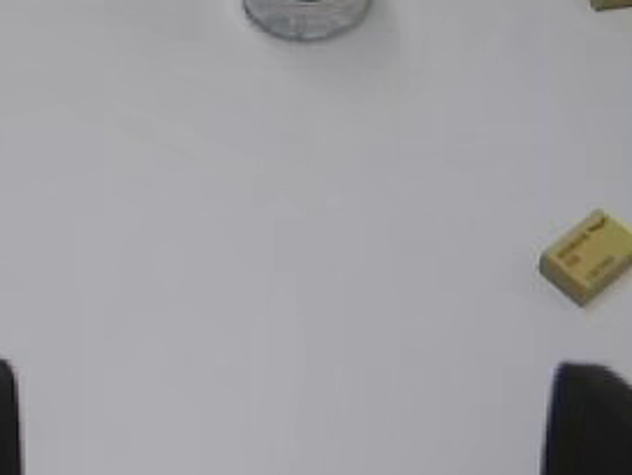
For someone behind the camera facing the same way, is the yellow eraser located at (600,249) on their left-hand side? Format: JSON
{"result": "no"}
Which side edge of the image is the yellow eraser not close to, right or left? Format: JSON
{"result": "left"}
